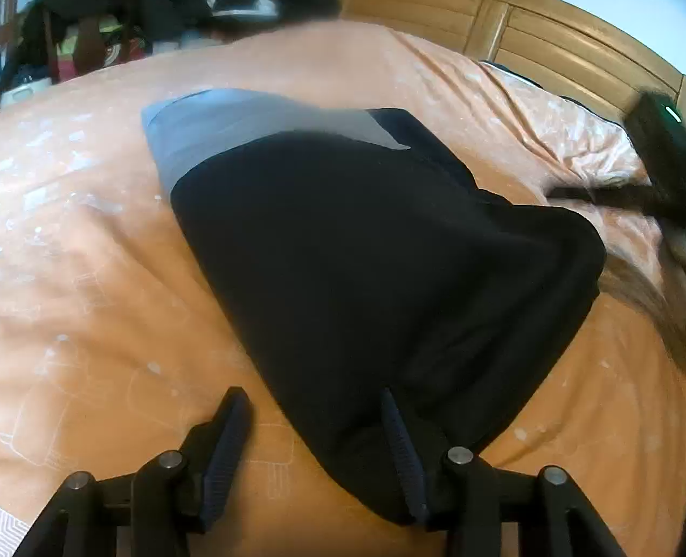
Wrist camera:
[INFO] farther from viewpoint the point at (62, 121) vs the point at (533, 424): The point at (62, 121).
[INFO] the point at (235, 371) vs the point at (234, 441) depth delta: 3.2cm.
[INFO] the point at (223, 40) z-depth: 107.6cm.
